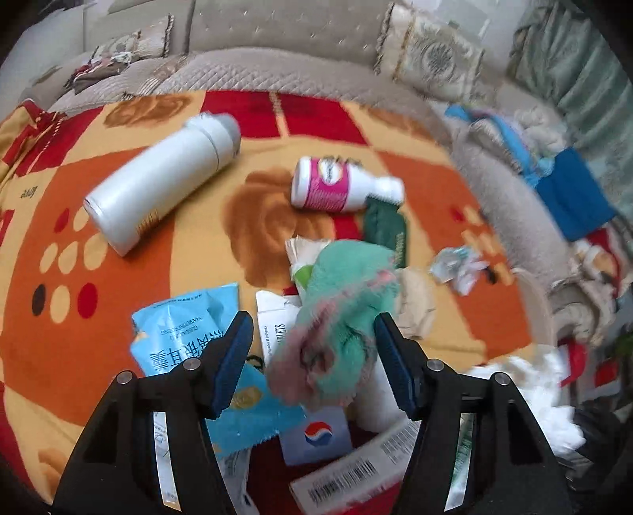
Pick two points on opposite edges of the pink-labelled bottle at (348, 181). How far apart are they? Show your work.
True span ≈ 5.0 cm
Edges: (345, 213), (351, 162)
Span in pixels = √((351 - 345)² + (213 - 162)²) = 51 px
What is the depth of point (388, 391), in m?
0.126
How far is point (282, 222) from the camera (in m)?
0.226
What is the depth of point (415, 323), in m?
0.152
